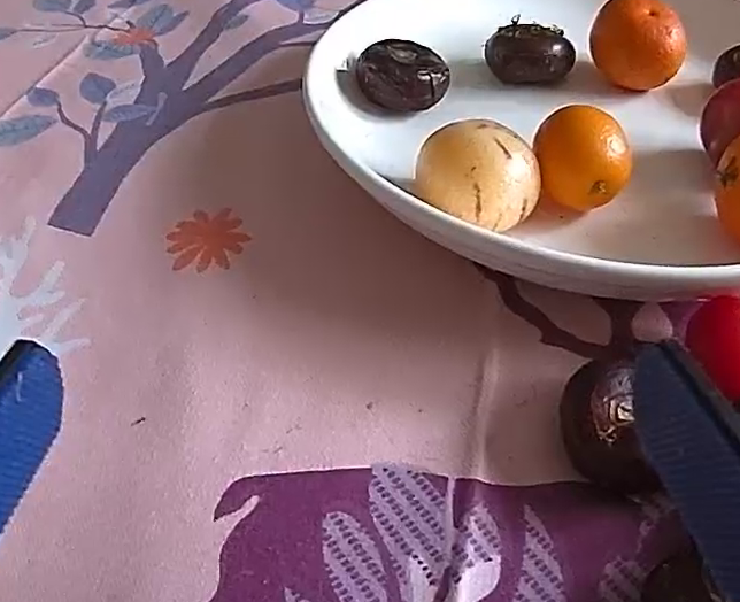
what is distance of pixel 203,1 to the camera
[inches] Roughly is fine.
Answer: 16 in
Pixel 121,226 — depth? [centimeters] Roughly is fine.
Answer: 27 cm
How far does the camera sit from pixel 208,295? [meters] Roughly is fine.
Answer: 0.24 m
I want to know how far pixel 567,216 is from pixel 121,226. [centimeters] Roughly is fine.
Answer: 17 cm
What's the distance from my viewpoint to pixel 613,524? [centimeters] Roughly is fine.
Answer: 17 cm
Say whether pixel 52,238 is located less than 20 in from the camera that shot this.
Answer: Yes
